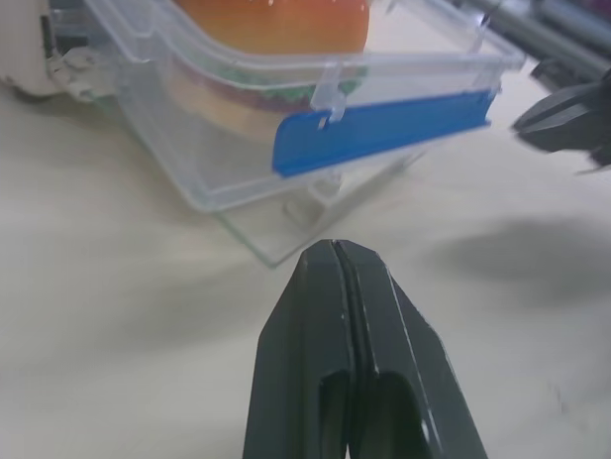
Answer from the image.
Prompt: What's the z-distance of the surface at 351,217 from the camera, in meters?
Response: 0.210m.

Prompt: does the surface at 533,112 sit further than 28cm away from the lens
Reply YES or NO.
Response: NO.

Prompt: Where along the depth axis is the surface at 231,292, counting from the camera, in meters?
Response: 0.158m.

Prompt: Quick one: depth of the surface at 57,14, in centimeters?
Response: 16.9cm.

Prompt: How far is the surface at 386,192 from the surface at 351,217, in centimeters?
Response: 3.8cm.

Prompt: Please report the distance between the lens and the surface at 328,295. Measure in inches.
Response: 2.7in.

